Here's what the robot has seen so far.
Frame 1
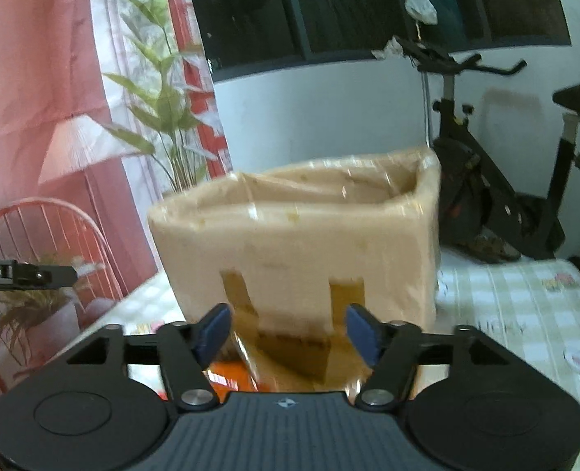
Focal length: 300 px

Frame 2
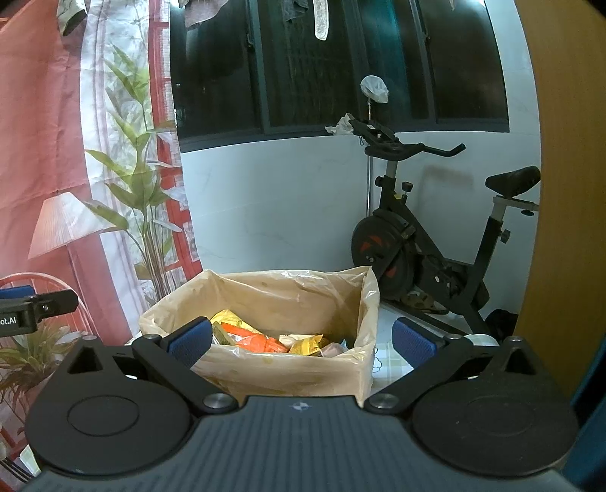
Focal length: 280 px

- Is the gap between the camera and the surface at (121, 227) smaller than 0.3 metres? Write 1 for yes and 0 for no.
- 0
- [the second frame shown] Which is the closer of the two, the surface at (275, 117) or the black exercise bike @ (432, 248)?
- the black exercise bike @ (432, 248)
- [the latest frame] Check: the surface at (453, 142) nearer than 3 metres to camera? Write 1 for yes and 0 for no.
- 1
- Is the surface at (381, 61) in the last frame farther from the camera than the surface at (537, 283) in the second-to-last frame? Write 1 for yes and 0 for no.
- 1
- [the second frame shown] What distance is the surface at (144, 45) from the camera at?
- 0.631 metres
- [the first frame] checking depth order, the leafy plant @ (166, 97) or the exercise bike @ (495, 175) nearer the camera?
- the leafy plant
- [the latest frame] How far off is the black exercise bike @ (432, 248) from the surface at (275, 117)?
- 1.074 metres
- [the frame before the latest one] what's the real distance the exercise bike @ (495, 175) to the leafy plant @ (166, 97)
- 1.177 metres
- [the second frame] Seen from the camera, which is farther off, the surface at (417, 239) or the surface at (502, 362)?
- the surface at (417, 239)
